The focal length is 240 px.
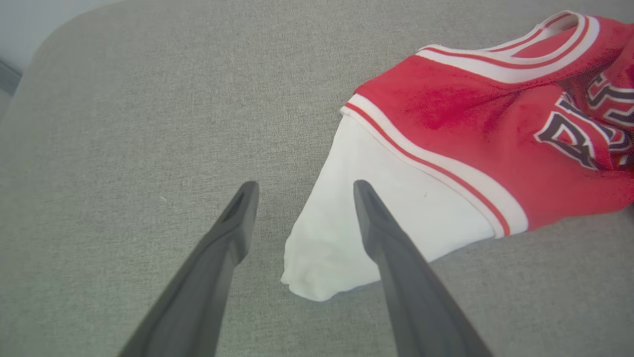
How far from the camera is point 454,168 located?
0.152 metres

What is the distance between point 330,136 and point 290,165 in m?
0.038

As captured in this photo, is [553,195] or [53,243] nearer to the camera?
[553,195]

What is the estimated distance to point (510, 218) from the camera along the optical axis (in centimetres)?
13.6

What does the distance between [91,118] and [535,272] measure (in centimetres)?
36.3

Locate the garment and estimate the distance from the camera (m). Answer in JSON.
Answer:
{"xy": [445, 114], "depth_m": 0.182}

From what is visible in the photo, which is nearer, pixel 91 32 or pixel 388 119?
pixel 388 119

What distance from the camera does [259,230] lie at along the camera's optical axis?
164 millimetres

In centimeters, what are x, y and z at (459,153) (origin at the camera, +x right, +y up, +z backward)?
(9.7, 1.2, -16.0)

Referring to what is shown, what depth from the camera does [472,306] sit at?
0.488 ft

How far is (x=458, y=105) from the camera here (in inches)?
7.16

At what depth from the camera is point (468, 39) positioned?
0.223 metres

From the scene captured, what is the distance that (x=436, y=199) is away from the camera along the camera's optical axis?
14.8 centimetres

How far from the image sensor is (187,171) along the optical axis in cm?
18.1

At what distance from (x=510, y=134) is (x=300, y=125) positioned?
14.5 cm

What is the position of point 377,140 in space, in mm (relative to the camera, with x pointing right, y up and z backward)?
(45, 23, -172)

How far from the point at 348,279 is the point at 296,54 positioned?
0.191 metres
